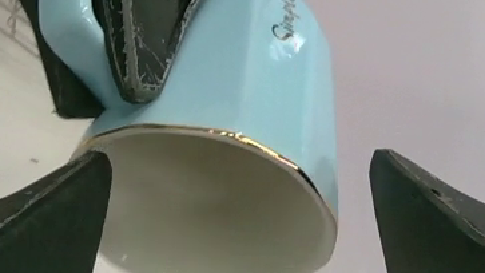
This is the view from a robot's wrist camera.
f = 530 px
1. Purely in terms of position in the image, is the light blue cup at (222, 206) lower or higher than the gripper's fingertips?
Lower.
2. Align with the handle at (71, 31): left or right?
Left.
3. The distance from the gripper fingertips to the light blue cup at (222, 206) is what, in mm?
29 millimeters.
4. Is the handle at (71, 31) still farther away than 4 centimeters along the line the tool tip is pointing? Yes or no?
No.
